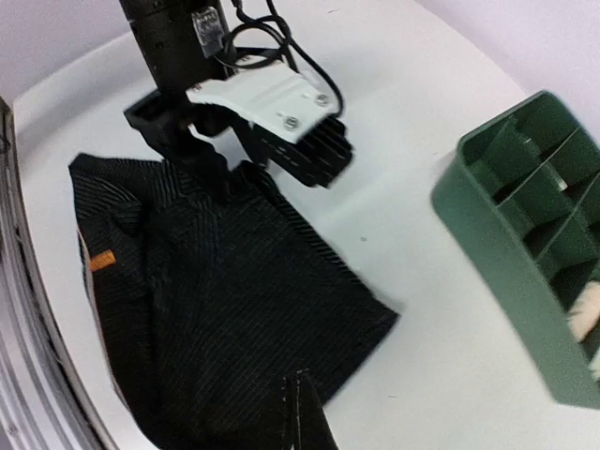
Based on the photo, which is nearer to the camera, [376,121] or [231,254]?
[231,254]

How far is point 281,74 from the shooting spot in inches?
6.52

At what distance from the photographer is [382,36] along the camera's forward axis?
41.2 centimetres

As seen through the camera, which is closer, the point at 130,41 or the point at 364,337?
the point at 364,337

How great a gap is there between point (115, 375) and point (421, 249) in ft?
0.971

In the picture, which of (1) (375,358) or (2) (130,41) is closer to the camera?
(1) (375,358)

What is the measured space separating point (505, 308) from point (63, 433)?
0.433m

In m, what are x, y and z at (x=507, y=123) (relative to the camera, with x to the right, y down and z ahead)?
(0.226, -0.108, 0.277)

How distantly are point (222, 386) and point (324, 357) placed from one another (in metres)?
0.086

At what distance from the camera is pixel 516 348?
249 millimetres

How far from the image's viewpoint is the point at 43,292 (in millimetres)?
255

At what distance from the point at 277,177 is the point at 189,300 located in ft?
0.464

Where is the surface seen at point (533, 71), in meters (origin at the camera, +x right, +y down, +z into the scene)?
(0.402, -0.257, 0.392)

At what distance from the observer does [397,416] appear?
0.229 meters

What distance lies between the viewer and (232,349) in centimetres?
24.6

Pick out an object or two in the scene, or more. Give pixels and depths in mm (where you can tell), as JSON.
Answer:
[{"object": "cream roll", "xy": [586, 321]}, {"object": "orange tag", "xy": [101, 260], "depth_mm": 263}, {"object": "green compartment tray", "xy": [506, 187]}]

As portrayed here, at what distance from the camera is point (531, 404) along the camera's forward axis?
0.226 metres

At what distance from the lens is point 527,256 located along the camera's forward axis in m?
0.207
